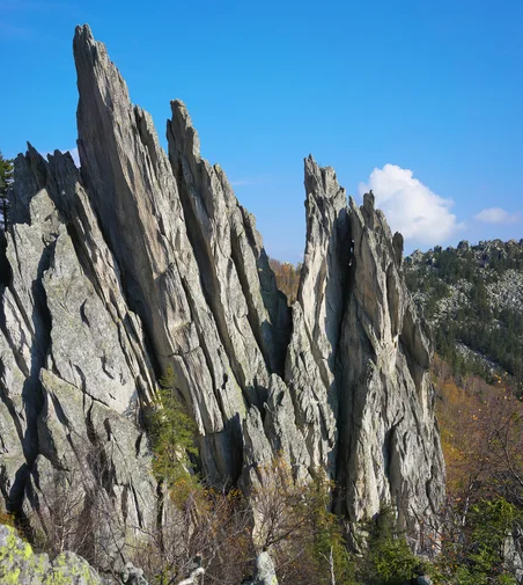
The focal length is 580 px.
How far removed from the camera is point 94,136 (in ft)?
107

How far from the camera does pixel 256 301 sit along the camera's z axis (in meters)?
34.9

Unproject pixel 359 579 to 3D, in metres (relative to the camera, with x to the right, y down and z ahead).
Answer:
(3.89, 11.43, 23.16)

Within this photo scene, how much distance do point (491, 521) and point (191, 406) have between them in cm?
1866

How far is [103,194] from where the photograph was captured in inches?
1295

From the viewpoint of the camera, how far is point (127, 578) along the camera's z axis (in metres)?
10.5

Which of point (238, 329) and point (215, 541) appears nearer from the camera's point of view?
point (215, 541)

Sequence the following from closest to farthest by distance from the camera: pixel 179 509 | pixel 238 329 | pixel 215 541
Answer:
pixel 215 541 < pixel 179 509 < pixel 238 329

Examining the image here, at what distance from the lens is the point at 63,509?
24390mm

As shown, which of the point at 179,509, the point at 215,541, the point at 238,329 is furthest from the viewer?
the point at 238,329

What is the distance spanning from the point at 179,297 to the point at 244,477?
33.1 ft

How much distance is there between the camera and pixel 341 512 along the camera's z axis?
33173mm

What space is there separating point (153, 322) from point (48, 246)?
22.9 feet

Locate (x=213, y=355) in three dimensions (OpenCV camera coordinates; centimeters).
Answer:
(-265, 345, 3199)

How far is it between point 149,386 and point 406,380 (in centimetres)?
1573

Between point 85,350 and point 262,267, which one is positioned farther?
point 262,267

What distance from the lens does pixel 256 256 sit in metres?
36.5

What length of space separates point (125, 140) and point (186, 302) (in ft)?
30.7

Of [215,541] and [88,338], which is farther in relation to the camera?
[88,338]

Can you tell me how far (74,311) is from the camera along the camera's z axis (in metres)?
30.1

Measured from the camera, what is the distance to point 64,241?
3081 centimetres

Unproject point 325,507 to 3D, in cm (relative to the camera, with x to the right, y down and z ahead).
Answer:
(336, 1126, 3041)

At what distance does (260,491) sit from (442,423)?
47.8 metres
